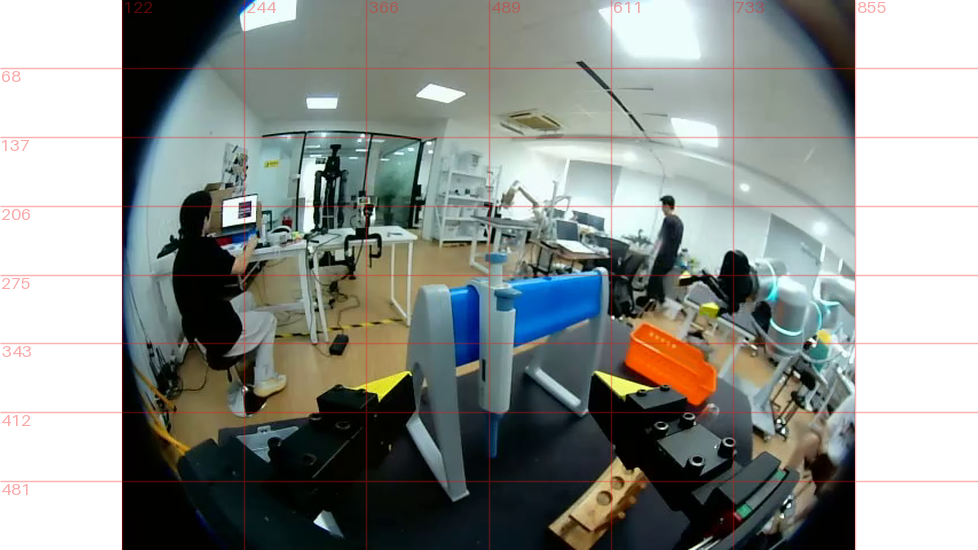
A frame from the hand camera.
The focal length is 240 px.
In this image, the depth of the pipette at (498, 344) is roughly 20 cm.
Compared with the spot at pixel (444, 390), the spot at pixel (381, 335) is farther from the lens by 151 cm.
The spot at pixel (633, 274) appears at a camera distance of 189 cm.
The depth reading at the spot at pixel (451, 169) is 403 cm.
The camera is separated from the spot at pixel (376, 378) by 129 cm.
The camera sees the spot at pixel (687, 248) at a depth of 378 cm.
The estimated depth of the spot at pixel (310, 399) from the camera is 95 cm.
